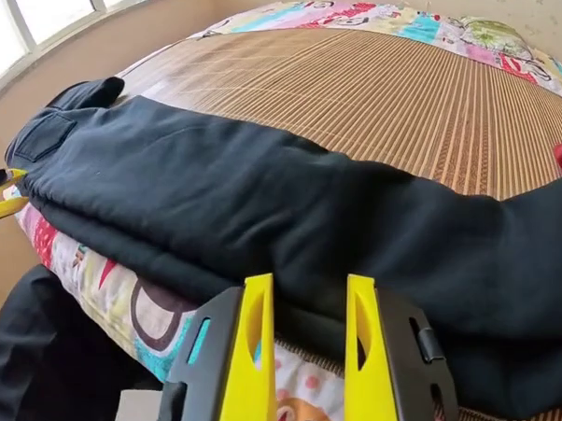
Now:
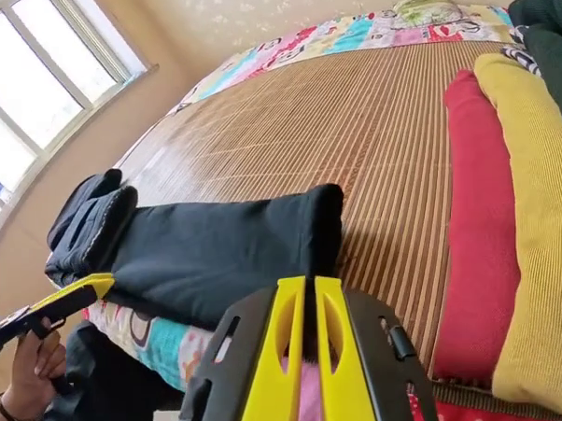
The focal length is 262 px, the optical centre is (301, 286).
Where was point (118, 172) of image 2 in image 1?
[120, 81]
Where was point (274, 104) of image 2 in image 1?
[349, 64]
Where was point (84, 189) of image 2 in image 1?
[71, 95]
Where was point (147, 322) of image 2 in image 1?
[169, 311]
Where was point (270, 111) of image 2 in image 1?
[345, 69]
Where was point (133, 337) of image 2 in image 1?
[134, 326]
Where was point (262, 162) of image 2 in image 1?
[351, 126]
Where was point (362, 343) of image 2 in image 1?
moved
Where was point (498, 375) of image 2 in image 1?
out of view
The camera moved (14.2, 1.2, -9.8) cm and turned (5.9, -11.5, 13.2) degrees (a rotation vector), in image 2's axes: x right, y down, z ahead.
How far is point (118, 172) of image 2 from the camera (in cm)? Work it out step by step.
Same point in image 1: (120, 81)
Lens distortion: too large to triangulate
Depth by eye ~ 71.1 cm
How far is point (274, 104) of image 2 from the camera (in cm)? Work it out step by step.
Same point in image 1: (349, 64)
Lens distortion: too large to triangulate
Depth by eye ~ 52.4 cm
